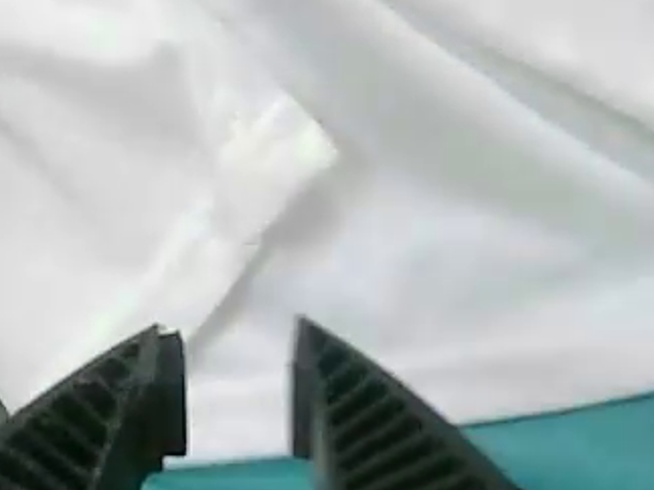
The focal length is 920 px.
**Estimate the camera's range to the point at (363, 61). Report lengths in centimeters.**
roughly 22.6 cm

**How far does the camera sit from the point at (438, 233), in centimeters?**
roughly 22.7 cm

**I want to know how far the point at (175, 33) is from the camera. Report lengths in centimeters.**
roughly 21.7 cm

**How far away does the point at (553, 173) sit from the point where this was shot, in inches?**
roughly 8.9 in

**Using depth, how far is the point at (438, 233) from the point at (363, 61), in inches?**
roughly 1.8 in

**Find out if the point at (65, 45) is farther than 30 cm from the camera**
no

